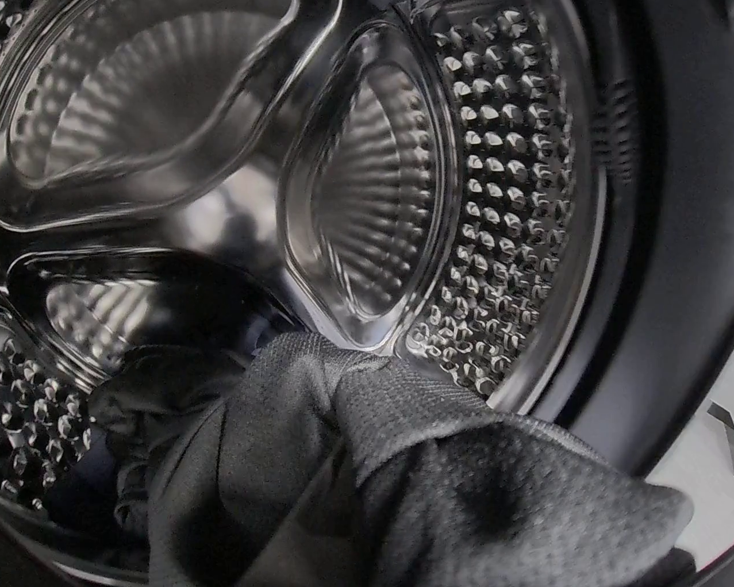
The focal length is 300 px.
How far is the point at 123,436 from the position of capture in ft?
0.52

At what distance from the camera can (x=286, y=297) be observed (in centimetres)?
28.8

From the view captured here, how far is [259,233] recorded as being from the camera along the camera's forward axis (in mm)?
249

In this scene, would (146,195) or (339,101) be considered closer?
(146,195)

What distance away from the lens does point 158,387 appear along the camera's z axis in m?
0.17

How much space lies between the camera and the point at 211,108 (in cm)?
18.5

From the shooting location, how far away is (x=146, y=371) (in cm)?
18.1

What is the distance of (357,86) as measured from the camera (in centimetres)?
24.2

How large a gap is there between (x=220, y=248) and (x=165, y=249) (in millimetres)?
47

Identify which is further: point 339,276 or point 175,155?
point 339,276

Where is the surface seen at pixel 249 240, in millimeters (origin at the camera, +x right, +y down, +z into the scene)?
(-103, -45, 247)

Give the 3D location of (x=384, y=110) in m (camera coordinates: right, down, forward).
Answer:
(0.018, -0.190, 0.274)

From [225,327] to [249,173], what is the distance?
6.24 inches

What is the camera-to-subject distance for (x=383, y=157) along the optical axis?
0.30 m

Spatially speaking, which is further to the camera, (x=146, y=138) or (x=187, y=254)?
(x=187, y=254)

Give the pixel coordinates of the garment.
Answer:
(470,491)

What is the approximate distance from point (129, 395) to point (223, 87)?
230 millimetres

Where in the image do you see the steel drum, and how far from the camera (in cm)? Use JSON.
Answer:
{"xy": [170, 114], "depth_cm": 17.7}

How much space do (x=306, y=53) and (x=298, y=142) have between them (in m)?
0.08
